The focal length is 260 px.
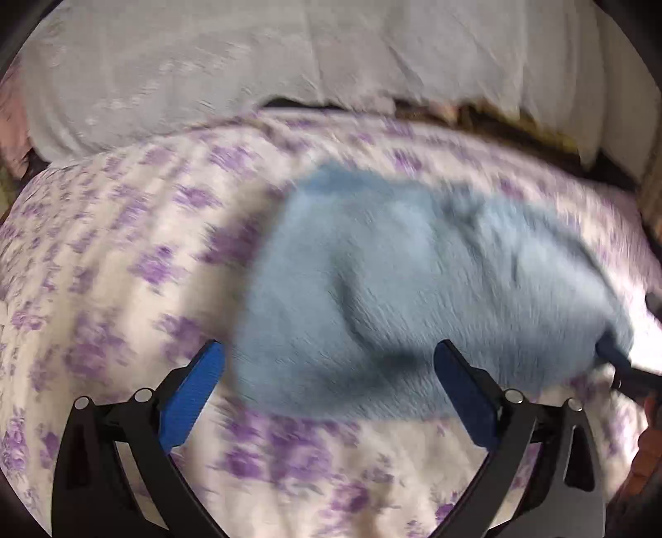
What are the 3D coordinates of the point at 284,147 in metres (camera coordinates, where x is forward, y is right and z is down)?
(0.327, -0.060, -0.176)

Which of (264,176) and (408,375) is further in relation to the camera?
(264,176)

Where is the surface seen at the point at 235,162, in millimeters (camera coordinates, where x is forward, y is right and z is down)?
(300, -121, -144)

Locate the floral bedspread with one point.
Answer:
(104, 256)

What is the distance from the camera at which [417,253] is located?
17.4 centimetres

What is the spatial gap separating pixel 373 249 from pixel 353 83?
0.441 m

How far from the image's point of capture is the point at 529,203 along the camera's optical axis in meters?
0.260

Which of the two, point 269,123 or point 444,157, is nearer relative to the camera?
point 444,157

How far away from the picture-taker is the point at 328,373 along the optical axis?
4.73 inches

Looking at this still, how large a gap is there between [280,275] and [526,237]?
0.762 ft

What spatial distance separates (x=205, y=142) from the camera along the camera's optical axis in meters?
0.325

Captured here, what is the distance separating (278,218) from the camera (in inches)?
7.42

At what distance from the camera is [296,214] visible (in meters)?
0.192

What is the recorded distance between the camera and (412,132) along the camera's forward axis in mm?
336

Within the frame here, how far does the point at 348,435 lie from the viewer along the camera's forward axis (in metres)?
0.115

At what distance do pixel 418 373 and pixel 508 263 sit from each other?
12.2 cm

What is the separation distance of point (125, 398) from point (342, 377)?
139 millimetres

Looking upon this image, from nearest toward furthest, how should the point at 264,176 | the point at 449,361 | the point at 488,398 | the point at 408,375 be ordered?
the point at 488,398 → the point at 449,361 → the point at 408,375 → the point at 264,176
